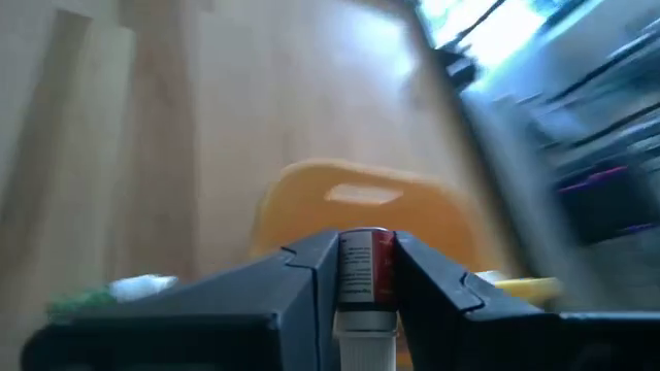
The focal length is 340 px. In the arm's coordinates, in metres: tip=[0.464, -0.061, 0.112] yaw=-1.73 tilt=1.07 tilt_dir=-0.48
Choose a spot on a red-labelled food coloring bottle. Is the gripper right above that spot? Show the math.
Red-labelled food coloring bottle: at (357, 270)
Going straight down, the gripper lands at: (251, 319)
Gap right in the picture ≈ -0.011 m, ignoring height (the point only appears right of the landing spot because of the viewpoint)
Gap up in the picture ≈ -0.014 m, ignoring height (the point only appears above the landing spot because of the viewpoint)
Picture right, in the arm's axes = (cos(yaw), sin(yaw)) = (cos(-1.73), sin(-1.73)) = (-0.159, -0.987)
Picture up, in the arm's axes = (-sin(yaw), cos(yaw)) = (0.987, -0.159)
Move = gap right × picture right + gap up × picture up = -0.011 × (-0.159, -0.987) + (-0.014) × (0.987, -0.159) = (-0.012, 0.013) m
Target = tip + move = (0.464, -0.061) + (-0.012, 0.013) = (0.452, -0.048) m
Distance to move = √((-0.012)² + 0.013²) = 0.018 m
Lined up (within 0.02 m)? 0.018 < 0.02, so yes
